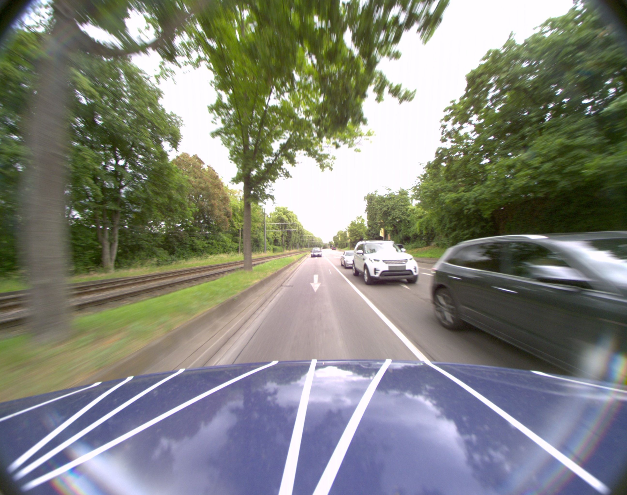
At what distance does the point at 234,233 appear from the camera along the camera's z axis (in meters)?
41.3

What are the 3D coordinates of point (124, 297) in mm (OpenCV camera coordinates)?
(-7363, 1823, 8525)

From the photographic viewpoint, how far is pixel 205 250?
28.1 metres

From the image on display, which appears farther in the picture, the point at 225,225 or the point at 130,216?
the point at 225,225

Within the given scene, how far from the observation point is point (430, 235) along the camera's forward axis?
3108cm

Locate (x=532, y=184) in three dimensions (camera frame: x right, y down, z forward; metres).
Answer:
(10.24, -3.10, 10.35)

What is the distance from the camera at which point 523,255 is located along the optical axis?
264 cm

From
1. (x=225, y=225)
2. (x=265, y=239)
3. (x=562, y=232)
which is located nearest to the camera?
(x=562, y=232)

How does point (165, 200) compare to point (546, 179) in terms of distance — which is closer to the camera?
point (546, 179)

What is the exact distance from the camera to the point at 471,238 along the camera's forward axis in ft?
65.0

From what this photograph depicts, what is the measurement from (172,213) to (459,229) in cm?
2757

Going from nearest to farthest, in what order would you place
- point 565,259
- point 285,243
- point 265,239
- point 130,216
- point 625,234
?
point 565,259, point 625,234, point 130,216, point 265,239, point 285,243

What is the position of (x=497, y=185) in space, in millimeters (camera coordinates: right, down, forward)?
(10189, -3586, 12247)

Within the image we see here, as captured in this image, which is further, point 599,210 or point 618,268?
point 599,210

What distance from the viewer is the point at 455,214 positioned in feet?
67.3

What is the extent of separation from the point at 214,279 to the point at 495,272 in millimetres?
13664

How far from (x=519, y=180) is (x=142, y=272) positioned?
77.8 ft

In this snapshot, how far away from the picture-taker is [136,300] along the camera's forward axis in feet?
26.9

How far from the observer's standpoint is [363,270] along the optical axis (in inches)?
381

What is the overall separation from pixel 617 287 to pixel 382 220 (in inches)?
1571

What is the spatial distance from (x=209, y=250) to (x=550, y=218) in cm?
3288

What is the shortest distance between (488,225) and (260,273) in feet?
66.0

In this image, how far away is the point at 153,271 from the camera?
16.9 meters
